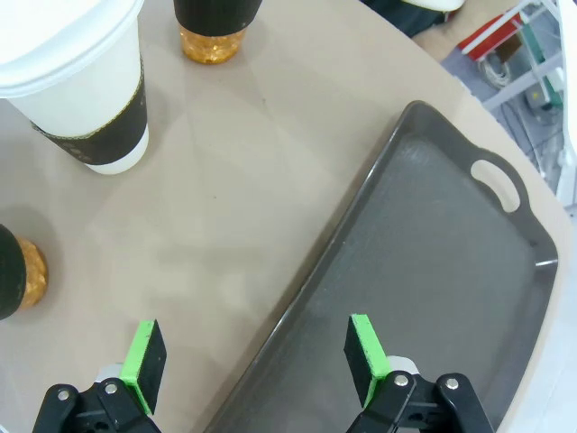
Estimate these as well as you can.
Find the real distance, not the image one, between pixel x=143, y=126 and the white cup at x=82, y=90. I get 0.099 meters.
Which is farther from the spot the photo was taken from, pixel x=403, y=203 or the white cup at x=82, y=90? That would be pixel x=403, y=203.
Is pixel x=243, y=158 nearer the camera than pixel x=354, y=323, or is it the reverse? Pixel x=354, y=323 is closer.
Distance of pixel x=143, y=126 from the lens? The depth is 0.208 meters.
How far would I have to move to get from pixel x=354, y=323 to pixel x=403, y=203 in a straight line? Roughly 0.197 meters in a straight line.
depth check: pixel x=30, y=92 beyond pixel x=23, y=126? no
Could you work out the distance between pixel x=243, y=158 and pixel x=30, y=92? Around 0.184 meters.
